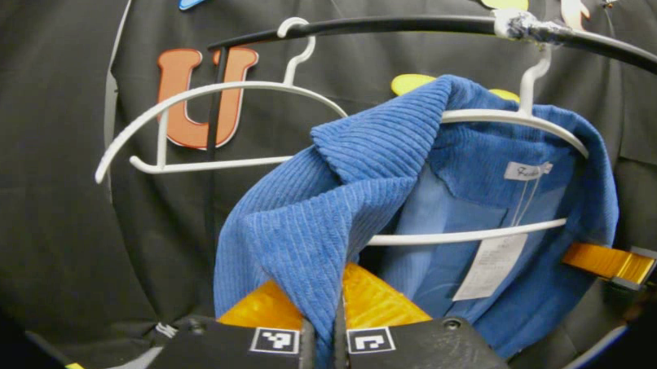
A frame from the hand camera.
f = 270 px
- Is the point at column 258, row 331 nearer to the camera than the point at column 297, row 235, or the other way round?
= point at column 258, row 331
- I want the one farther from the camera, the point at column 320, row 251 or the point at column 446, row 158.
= point at column 446, row 158
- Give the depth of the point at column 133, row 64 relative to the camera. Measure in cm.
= 49.9
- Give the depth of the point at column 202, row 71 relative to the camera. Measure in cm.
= 51.1
